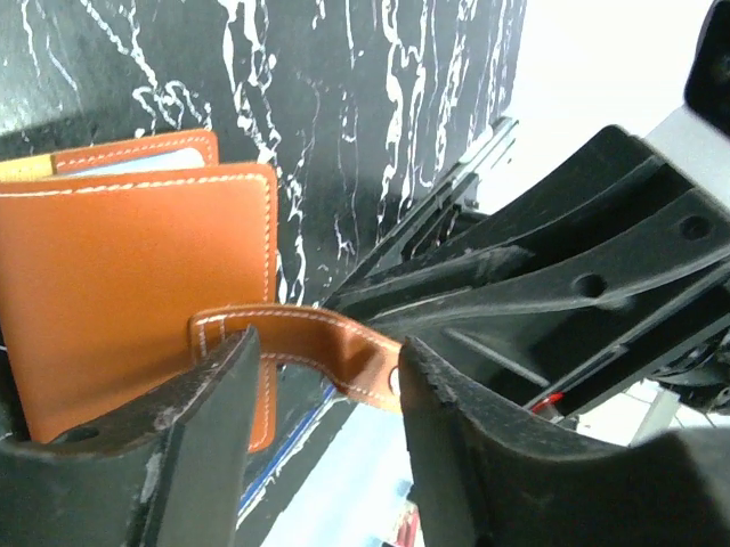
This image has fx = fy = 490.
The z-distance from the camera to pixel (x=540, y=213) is 176 millimetres.
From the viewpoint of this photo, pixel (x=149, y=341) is 132 millimetres away.
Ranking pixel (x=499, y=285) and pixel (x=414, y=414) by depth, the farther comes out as pixel (x=499, y=285).
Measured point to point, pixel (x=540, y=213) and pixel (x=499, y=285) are 33 millimetres apart.
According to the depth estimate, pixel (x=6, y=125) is 113 millimetres from the camera.
